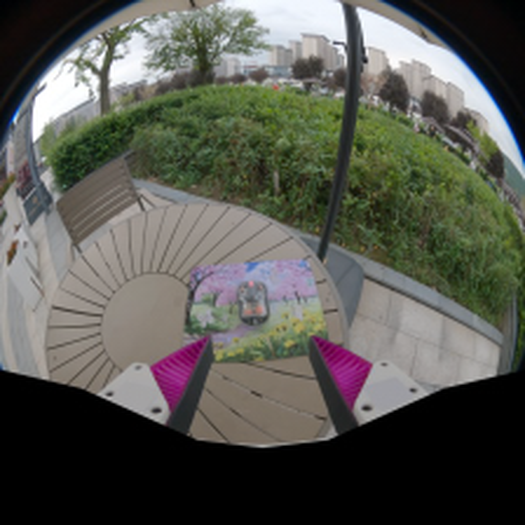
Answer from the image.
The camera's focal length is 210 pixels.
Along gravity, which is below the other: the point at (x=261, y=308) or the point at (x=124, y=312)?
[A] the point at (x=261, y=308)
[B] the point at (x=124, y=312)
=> [B]
